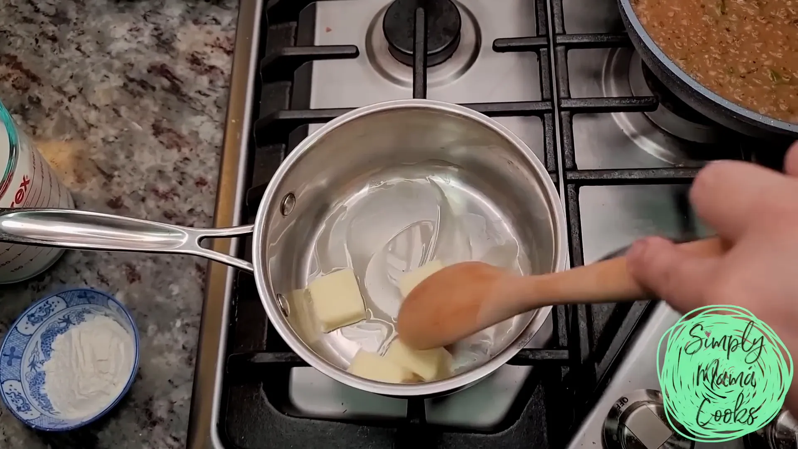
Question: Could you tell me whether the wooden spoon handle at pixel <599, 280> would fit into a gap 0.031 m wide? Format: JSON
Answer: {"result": true}

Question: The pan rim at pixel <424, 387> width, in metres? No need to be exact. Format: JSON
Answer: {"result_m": 0.18}

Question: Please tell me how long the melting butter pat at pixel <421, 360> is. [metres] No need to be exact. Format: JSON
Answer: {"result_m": 0.04}

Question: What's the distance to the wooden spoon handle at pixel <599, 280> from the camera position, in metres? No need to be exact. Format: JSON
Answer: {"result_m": 0.36}

